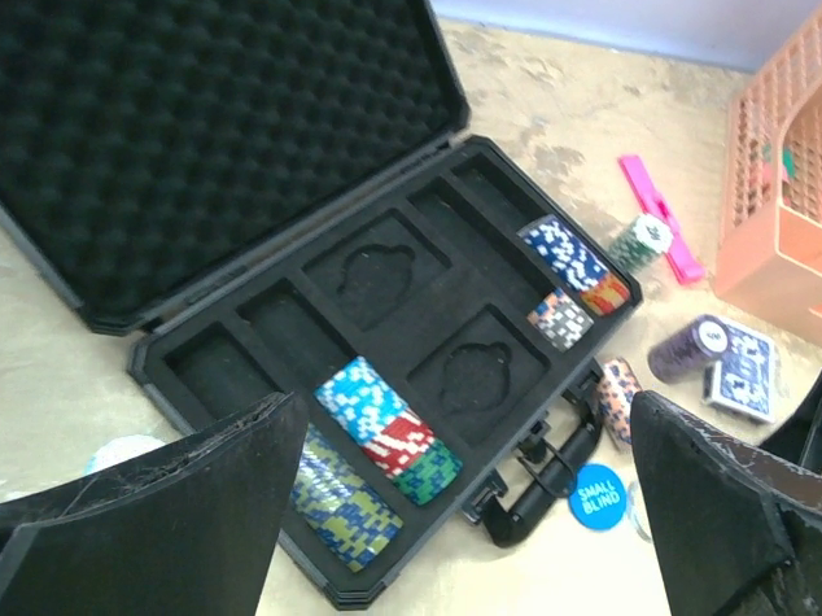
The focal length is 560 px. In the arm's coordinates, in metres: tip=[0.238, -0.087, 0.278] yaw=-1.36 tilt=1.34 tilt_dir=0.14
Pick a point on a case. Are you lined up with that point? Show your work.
Case: at (205, 145)
Spot straight below the gripper: (368, 514)
Gap right in the picture ≈ -0.135 m
Gap up in the picture ≈ 0.221 m
Picture right, in the arm's axes = (cos(yaw), sin(yaw)) = (cos(-1.36), sin(-1.36)) = (0.209, -0.978)
Picture up, in the arm's axes = (-sin(yaw), cos(yaw)) = (0.978, 0.209)
Move = gap right × picture right + gap up × picture up = -0.135 × (0.209, -0.978) + 0.221 × (0.978, 0.209) = (0.188, 0.178) m
New position = tip + move = (0.238, -0.087) + (0.188, 0.178) = (0.426, 0.091) m
Distance to move = √(0.188² + 0.178²) = 0.259 m
Lined up (within 0.02 m)? 0.259 ≥ 0.02, so no
